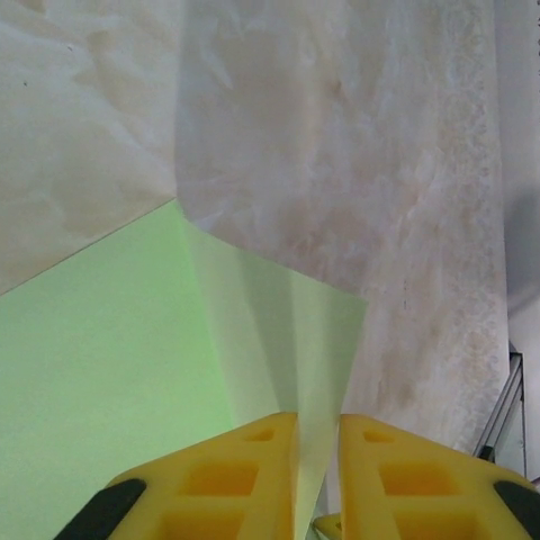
Compared with the jaws, is the sheet near [99, 372] on the left or the right?
A: right
B: left
B: left
How far forward, along the gripper's axis, is the sheet near [99, 372] from the tips of the jaws?
A: 35 mm
B: 74 mm
A: 35 mm
